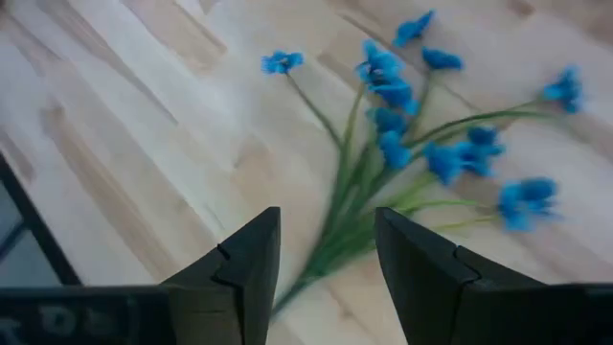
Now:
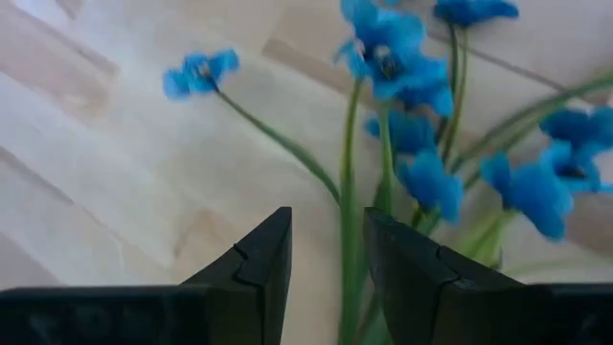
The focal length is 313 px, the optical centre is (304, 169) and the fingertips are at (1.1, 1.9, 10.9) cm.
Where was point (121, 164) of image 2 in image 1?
[215, 106]
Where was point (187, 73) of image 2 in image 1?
[274, 61]
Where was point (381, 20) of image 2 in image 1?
[378, 56]
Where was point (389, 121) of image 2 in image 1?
[378, 112]
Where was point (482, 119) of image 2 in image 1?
[432, 122]
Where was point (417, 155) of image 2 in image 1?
[387, 132]
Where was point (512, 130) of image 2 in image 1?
[445, 131]
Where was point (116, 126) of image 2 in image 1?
[217, 84]
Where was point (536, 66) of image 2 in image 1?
[470, 98]
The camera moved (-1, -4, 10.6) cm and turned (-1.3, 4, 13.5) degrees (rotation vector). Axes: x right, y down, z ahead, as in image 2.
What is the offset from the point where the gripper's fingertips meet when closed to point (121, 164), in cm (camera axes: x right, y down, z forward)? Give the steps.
Same point in image 1: (215, 106)
Lens distortion: small
Corrected for the turn = (215, 106) rotated by (1.3, -4, -13.5) degrees = (177, 123)
Shift in x = 177 − 121 = 56 px
Pixels from centre = 177 − 304 = -127 px
Depth = (focal length × move right − pixels from centre × move ahead) / shift = (313 × (-1) − (-127) × 10.6) / 56 = (-313 − (-1346.2)) / 56 = 1033.2 / 56 = 18.4 cm
Right of the camera = (x − centre x) × depth / focal length = (121 − 304) × 18.4 / 313 = -10.8 cm
Down from the camera = (y − centre y) × depth / focal length = (164 − 169) × 18.4 / 313 = -0.3 cm
From the fingertips = (right, down, depth) − fingertips = (-10.8, -0.3, 18.4) − (1.1, 1.9, 10.9) = (-11.9, -2.2, 7.5) cm
Between the fingers? no
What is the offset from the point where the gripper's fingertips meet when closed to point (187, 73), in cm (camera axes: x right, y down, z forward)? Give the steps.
Same point in image 1: (274, 61)
Lens distortion: small
Corrected for the turn = (274, 61) rotated by (1.3, -4, -13.5) degrees = (226, 65)
Shift in x = 226 − 187 = 39 px
Pixels from centre = 226 − 304 = -78 px
Depth = (focal length × move right − pixels from centre × move ahead) / shift = (313 × (-1) − (-78) × 10.6) / 39 = (-313 − (-826.8)) / 39 = 513.8 / 39 = 13.2 cm
Right of the camera = (x − centre x) × depth / focal length = (187 − 304) × 13.2 / 313 = -4.9 cm
Down from the camera = (y − centre y) × depth / focal length = (73 − 169) × 13.2 / 313 = -4.0 cm
From the fingertips = (right, down, depth) − fingertips = (-4.9, -4.0, 13.2) − (1.1, 1.9, 10.9) = (-6.0, -5.9, 2.3) cm
Between the fingers? no
